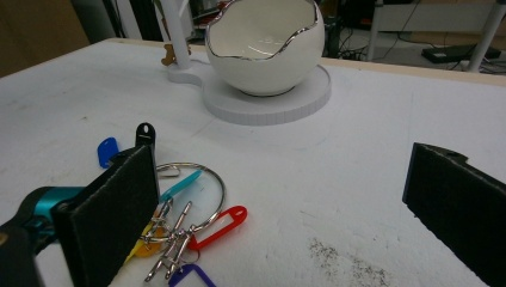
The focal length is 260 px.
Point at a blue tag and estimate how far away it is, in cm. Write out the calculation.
Position in the image: (108, 150)
Endpoints: (99, 162), (115, 139)
Span in the image = √((115 − 99)² + (162 − 139)²) = 28 px
Physical span ≈ 3.0 cm
Distance = focal length × physical span ÷ span in the image = 260 × 3.0 ÷ 28 = 27.9 cm
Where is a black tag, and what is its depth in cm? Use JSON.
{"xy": [144, 133], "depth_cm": 23.7}
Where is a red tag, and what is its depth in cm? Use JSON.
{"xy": [221, 231], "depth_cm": 17.5}
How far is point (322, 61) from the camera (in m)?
0.411
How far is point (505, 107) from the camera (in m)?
0.270
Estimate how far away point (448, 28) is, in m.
1.486
